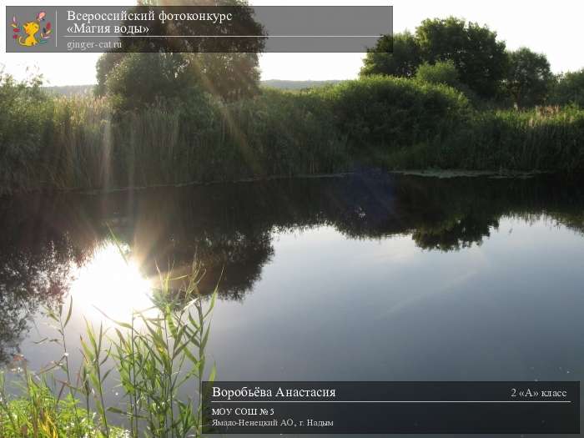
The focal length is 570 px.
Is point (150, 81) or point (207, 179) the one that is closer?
point (207, 179)

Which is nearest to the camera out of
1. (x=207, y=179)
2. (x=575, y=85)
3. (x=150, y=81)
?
(x=207, y=179)

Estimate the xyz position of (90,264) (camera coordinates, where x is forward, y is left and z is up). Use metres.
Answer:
(7.55, 2.69, -0.60)

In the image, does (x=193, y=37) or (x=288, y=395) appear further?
(x=193, y=37)

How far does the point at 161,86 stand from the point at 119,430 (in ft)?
60.5

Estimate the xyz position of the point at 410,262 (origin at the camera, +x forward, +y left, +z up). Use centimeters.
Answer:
(750, -157, -58)

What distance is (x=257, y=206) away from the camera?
38.1ft

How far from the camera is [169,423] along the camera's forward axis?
363cm

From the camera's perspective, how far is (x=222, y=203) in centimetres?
1173

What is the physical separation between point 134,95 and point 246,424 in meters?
18.1

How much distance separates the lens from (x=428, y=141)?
55.2 ft

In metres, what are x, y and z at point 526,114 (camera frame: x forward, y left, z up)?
(15.72, -6.51, 2.90)

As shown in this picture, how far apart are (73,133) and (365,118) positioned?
9.63 meters

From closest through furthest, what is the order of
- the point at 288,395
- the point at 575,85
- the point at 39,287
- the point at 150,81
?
the point at 288,395
the point at 39,287
the point at 150,81
the point at 575,85

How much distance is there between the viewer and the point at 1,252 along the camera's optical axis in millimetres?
8375

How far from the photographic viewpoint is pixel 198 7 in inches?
1272

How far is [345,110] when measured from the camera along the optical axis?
18812 mm

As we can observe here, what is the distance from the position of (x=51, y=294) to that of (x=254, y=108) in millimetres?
10191

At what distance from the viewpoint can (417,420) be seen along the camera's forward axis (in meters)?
3.77

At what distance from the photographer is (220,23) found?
33.3m

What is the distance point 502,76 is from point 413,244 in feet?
112

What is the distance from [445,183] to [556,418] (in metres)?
10.6

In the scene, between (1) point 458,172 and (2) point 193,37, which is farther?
(2) point 193,37
